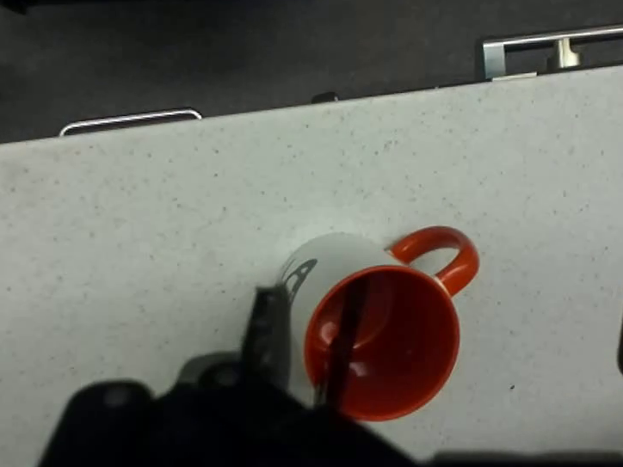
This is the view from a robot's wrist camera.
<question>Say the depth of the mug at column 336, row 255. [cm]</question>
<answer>35.7cm</answer>
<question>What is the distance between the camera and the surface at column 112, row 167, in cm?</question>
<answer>37.6cm</answer>
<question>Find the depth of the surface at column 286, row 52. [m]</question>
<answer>1.283m</answer>
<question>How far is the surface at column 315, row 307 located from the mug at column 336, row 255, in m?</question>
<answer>0.052m</answer>
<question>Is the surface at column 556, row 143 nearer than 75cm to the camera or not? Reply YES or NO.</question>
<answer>YES</answer>
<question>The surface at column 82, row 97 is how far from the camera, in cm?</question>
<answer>122.8cm</answer>
